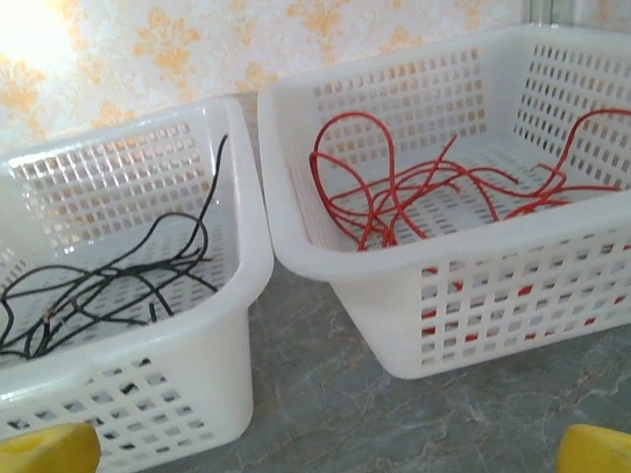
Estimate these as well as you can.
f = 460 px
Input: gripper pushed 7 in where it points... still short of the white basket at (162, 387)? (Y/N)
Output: N.
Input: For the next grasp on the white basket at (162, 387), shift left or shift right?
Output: Left.
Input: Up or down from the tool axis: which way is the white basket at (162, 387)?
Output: Down.
